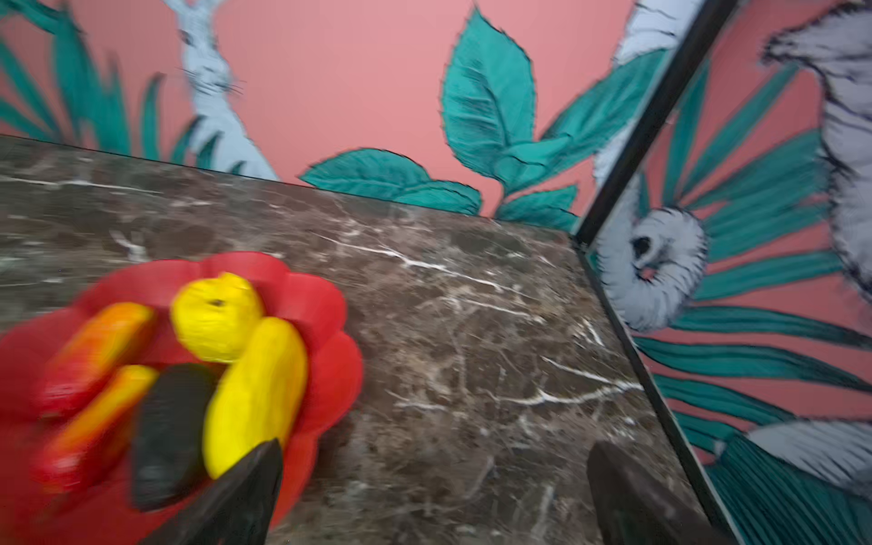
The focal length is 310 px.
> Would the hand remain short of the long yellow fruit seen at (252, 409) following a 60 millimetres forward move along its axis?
Yes.
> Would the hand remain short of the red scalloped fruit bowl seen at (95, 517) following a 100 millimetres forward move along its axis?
No.
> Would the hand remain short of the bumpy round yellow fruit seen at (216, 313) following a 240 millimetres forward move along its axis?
No.
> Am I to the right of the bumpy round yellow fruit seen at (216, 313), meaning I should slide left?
Yes.
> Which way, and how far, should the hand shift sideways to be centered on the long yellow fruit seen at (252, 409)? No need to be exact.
11 centimetres left, roughly.
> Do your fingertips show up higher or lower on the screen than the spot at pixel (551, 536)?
In the 2D image, the fingertips appear higher than the spot at pixel (551, 536).
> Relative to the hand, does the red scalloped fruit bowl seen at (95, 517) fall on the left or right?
It's left for the red scalloped fruit bowl seen at (95, 517).
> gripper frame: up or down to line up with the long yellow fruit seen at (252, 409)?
In the tool frame, the vertical direction toward the long yellow fruit seen at (252, 409) is down.
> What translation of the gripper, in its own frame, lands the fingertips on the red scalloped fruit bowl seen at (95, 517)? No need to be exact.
In the end effector's own frame, reaching the red scalloped fruit bowl seen at (95, 517) takes a move of 20 centimetres left, 11 centimetres down and 4 centimetres forward.
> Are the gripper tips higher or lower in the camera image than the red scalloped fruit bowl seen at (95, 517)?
In the camera image, the gripper tips appear higher than the red scalloped fruit bowl seen at (95, 517).
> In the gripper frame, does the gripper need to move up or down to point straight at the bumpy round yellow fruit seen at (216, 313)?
In the tool frame, pointing straight at the bumpy round yellow fruit seen at (216, 313) requires the gripper to move down.
